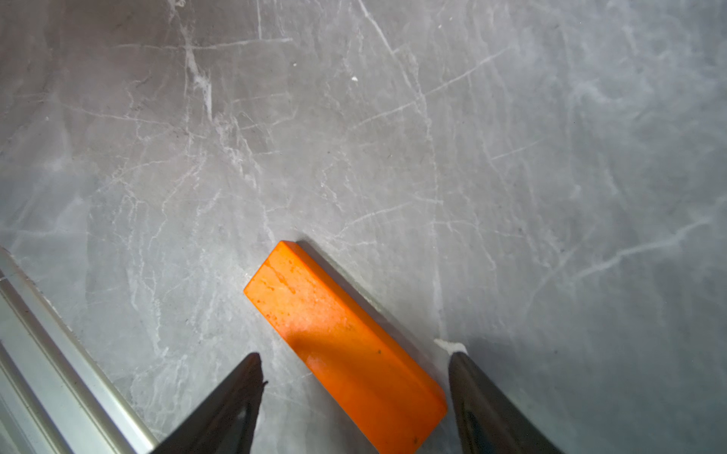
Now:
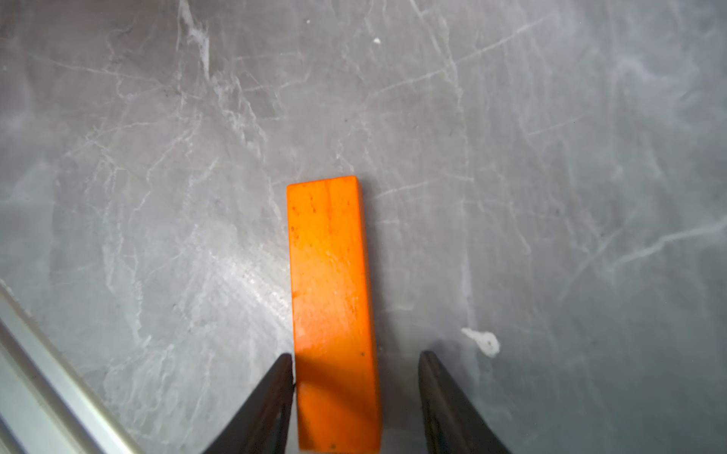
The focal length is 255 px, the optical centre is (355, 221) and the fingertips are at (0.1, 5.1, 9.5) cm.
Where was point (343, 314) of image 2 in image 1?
[325, 327]
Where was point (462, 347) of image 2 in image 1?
[434, 357]
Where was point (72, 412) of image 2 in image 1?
[106, 413]
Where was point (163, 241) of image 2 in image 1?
[177, 264]
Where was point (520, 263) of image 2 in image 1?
[486, 278]
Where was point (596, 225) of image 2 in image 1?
[556, 242]
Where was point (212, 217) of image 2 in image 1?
[217, 242]
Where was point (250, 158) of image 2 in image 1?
[247, 189]
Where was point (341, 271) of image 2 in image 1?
[321, 289]
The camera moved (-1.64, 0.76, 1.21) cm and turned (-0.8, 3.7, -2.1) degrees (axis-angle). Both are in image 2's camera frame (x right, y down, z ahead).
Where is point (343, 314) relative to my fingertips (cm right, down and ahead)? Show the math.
In image 1: (325, 327)
Lens distortion: small
Corrected for the turn = (325, 327) rotated by (0.8, -3.7, 2.1) degrees = (305, 322)
Parallax in x = 305 - 343 = -38 px
Pixels from centre = 305 - 355 = -50 px
Depth = (focal length × move right - pixels from centre × move ahead) / parallax = (255 × (-1.64) - (-50) × 1.21) / (-38) = (-418.2 - (-60.5)) / (-38) = -357.7 / (-38) = 9.4 cm
Right of the camera ≈ -0.4 cm
Down from the camera ≈ 3.2 cm
Offset = (right, down, depth) - fingertips = (-0.4, 3.2, 9.4) - (0.1, 5.1, 9.5) = (-0.5, -1.9, -0.1) cm
Would the fingertips close on that exact spot? maybe
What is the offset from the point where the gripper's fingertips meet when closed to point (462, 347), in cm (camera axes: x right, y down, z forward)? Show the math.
In image 1: (434, 357)
Lens distortion: small
Corrected for the turn = (434, 357) rotated by (0.8, -3.7, 2.1) degrees = (411, 353)
Parallax in x = 411 - 462 = -51 px
Pixels from centre = 411 - 355 = 56 px
Depth = (focal length × move right - pixels from centre × move ahead) / parallax = (255 × (-1.64) - 56 × 1.21) / (-51) = (-418.2 - 67.76) / (-51) = -485.96 / (-51) = 9.5 cm
Right of the camera ≈ 4.0 cm
Down from the camera ≈ 4.4 cm
Offset = (right, down, depth) - fingertips = (4.0, 4.4, 9.5) - (0.1, 5.1, 9.5) = (3.9, -0.7, 0.0) cm
Would the fingertips close on that exact spot? maybe
